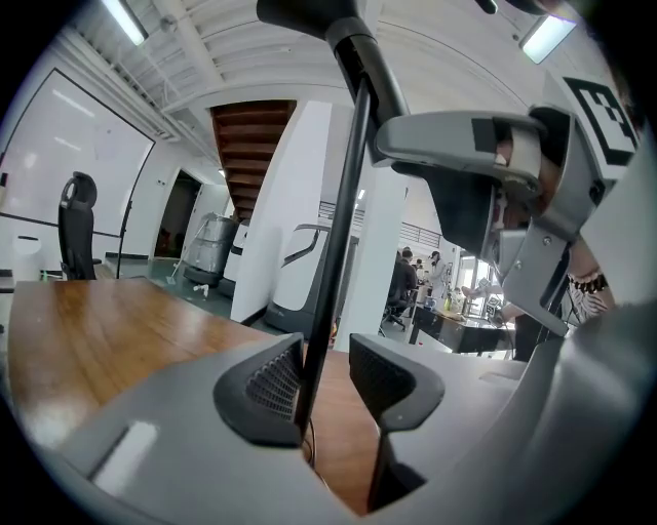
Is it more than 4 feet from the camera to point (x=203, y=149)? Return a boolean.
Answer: true
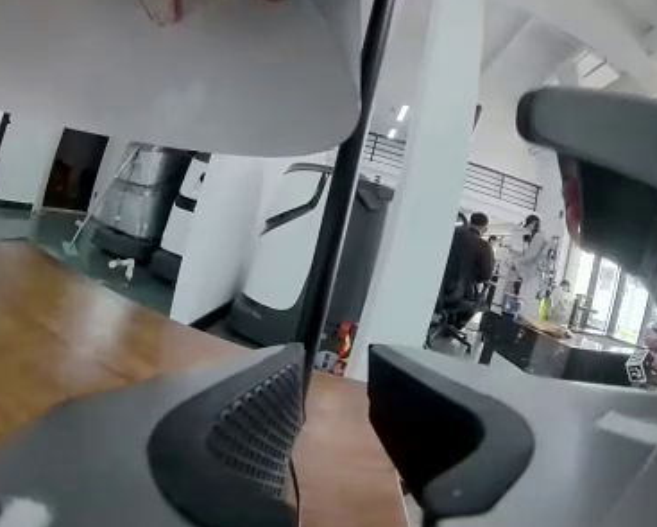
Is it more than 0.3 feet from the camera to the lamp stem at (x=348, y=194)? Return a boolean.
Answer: true
